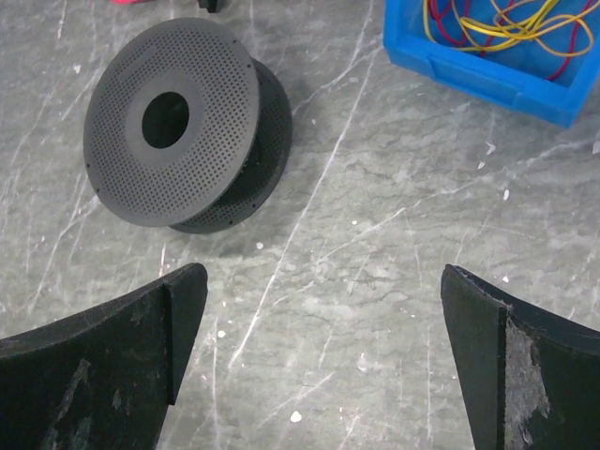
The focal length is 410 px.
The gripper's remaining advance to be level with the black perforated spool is 25.1 centimeters.
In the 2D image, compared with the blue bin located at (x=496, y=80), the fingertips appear lower.
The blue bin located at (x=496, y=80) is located 21.9 centimeters from the end effector's fingertips.
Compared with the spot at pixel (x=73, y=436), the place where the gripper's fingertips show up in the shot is higher.
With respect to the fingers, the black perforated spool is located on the left.
